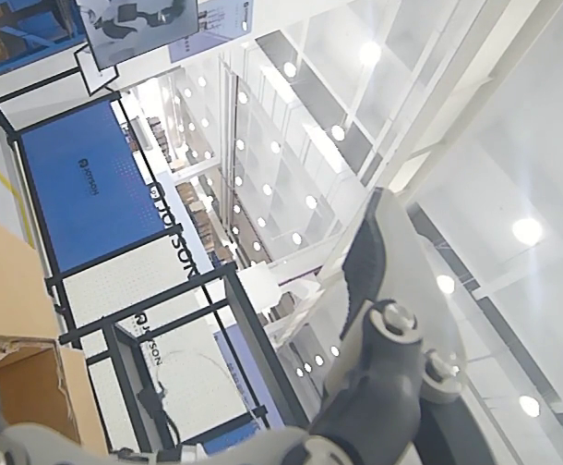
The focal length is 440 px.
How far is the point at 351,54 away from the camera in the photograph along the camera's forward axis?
7.493 m

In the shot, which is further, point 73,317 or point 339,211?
point 339,211

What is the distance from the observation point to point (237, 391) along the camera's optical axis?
320.7 cm

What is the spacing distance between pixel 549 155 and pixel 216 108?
16.989 ft

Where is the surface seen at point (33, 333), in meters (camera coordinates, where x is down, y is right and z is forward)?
(0.110, -0.254, 0.429)

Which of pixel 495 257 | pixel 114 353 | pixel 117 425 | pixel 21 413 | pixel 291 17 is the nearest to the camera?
pixel 21 413

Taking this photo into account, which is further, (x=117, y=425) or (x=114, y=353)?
(x=117, y=425)

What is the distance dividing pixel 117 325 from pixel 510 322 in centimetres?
984.4

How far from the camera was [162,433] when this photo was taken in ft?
4.043

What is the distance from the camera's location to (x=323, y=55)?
7.487 metres

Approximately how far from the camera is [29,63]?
2.980 m

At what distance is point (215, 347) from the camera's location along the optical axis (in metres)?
3.278

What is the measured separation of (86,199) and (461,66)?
17.773ft

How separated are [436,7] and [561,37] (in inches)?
66.23

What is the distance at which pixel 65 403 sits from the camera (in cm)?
51.0

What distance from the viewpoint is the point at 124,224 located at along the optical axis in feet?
11.357

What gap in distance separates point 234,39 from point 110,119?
4.775 ft

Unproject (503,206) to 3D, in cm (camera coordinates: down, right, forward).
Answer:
(-48.4, 374.0, 872.4)

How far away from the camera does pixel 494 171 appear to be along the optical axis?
28.217ft

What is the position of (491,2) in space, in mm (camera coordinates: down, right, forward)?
(-2755, 2518, 5698)

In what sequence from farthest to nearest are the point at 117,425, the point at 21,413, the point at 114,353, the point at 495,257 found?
the point at 495,257
the point at 117,425
the point at 114,353
the point at 21,413

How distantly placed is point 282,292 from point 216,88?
3.669 metres

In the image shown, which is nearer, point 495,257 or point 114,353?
point 114,353
